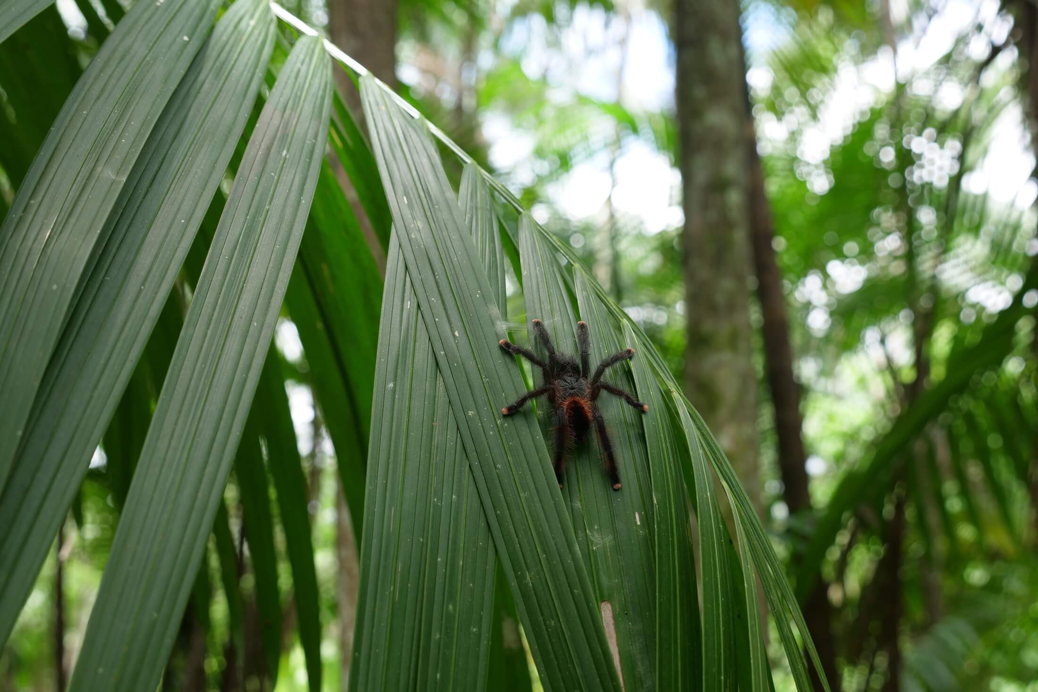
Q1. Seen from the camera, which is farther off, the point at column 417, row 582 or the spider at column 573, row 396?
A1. The spider at column 573, row 396

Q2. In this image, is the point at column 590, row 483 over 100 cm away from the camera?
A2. Nope

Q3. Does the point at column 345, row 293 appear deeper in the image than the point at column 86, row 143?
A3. Yep

